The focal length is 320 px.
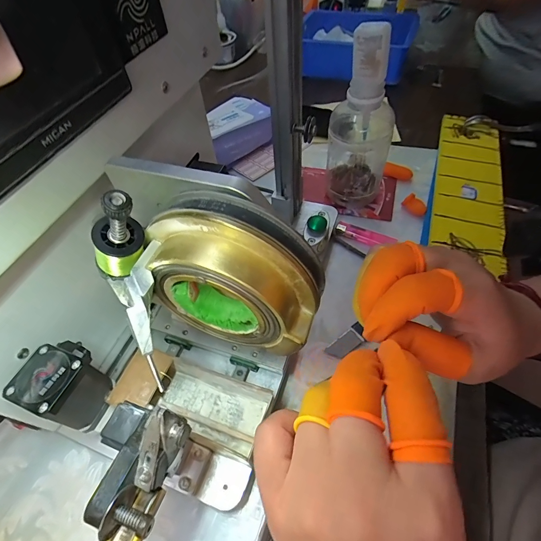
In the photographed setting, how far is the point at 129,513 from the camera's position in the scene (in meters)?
0.161

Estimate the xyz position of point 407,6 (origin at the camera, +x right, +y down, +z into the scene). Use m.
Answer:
(0.296, -0.572, 0.703)

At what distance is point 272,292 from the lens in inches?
7.05

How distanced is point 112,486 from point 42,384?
103 millimetres

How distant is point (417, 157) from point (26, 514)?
2.020 feet

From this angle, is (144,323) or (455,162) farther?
(455,162)

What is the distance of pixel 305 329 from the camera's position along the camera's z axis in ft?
0.663

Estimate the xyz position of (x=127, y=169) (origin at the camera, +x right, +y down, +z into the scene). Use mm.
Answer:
(-86, -61, 195)

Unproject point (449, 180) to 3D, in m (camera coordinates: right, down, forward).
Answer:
(0.236, -0.118, 0.429)

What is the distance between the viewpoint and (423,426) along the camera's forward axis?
0.360 feet

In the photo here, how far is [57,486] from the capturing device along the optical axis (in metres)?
0.280

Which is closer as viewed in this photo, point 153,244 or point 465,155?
point 153,244

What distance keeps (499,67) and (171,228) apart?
743 millimetres

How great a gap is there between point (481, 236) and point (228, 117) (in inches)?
16.04

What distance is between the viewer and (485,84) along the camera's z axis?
61.8 cm

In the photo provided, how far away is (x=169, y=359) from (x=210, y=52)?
284mm

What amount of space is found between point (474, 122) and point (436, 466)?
54.9 centimetres

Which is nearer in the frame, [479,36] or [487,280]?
[487,280]

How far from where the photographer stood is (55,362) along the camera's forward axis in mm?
231

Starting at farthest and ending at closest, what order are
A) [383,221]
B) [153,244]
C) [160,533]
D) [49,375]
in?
[383,221], [160,533], [49,375], [153,244]

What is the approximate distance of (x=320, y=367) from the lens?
325 mm

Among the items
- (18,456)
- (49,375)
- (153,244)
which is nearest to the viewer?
(153,244)

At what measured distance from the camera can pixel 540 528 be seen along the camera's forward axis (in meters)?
0.245
